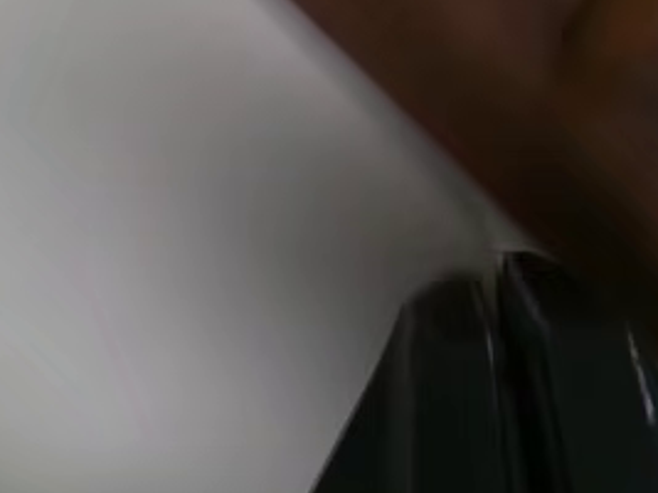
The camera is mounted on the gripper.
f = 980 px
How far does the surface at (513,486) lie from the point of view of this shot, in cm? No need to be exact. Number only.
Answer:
6
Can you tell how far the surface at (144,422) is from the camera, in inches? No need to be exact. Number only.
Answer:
4
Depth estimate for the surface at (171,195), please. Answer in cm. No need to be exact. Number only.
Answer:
10
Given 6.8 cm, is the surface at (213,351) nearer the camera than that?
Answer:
nope
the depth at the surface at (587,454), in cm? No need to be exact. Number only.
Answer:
6
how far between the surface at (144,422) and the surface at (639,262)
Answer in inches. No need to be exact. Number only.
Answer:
2
